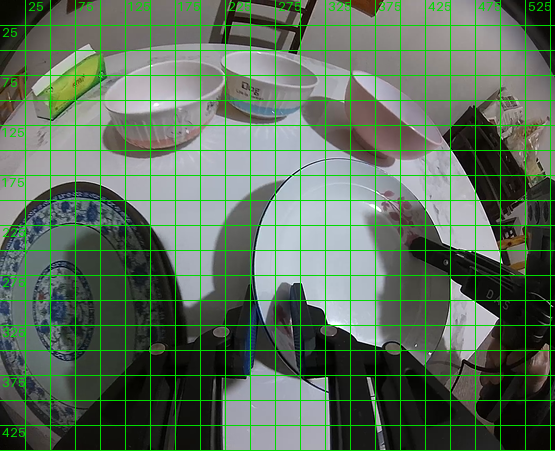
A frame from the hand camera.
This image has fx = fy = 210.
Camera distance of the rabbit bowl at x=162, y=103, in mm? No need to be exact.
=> 179 mm
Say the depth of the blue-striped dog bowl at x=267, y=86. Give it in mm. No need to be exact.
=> 166 mm
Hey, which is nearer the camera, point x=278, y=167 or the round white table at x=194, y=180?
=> the round white table at x=194, y=180
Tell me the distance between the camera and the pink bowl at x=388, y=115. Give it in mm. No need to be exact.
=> 173 mm
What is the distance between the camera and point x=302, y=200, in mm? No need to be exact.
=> 146 mm
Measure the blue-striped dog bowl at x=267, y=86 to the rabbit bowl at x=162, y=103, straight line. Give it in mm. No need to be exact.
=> 118 mm
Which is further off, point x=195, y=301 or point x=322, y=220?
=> point x=322, y=220
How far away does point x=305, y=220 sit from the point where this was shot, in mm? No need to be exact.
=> 148 mm
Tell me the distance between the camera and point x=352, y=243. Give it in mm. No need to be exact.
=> 161 mm
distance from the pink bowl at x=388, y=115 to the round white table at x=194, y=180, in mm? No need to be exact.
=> 201 mm
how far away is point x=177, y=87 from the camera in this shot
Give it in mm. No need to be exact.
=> 176 mm
